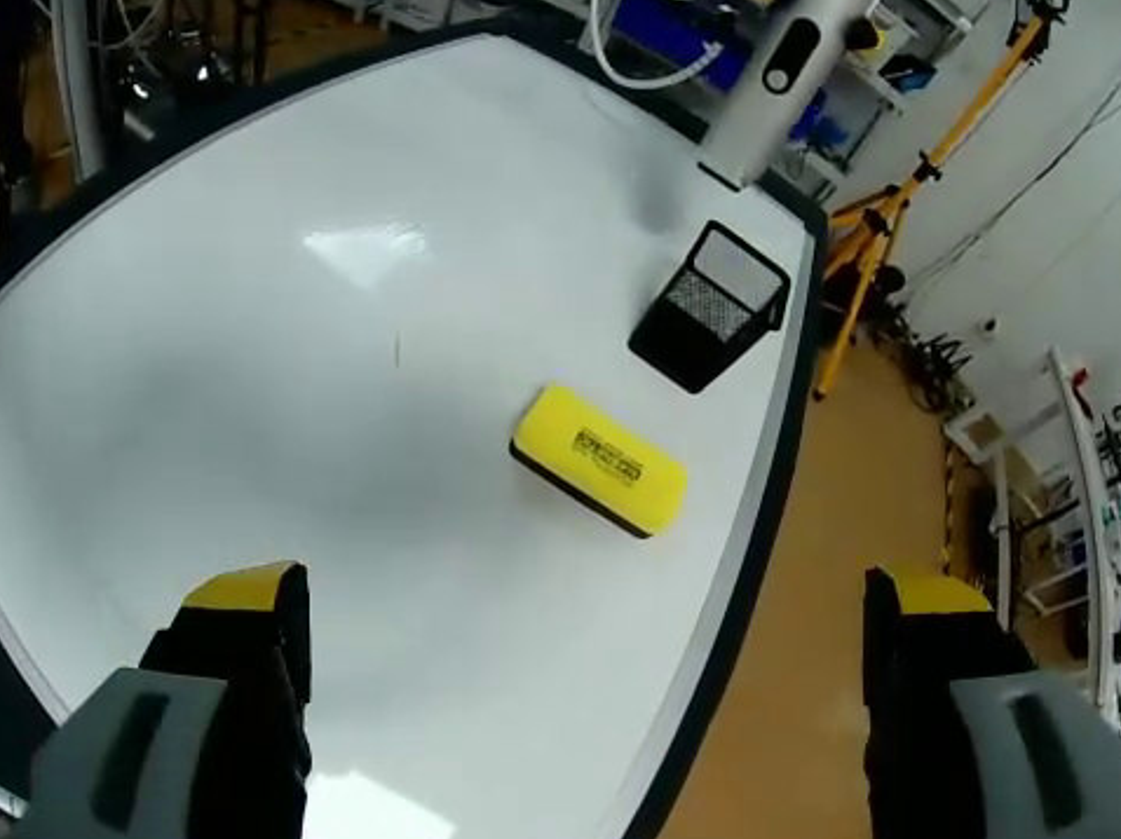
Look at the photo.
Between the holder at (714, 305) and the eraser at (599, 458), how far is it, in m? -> 0.128 m
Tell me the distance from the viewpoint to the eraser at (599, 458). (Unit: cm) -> 29.3 cm
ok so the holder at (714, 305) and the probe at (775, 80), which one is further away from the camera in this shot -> the holder
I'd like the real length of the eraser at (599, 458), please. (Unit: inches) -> 4.5 in
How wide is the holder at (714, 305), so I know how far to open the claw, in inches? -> 2.9 in
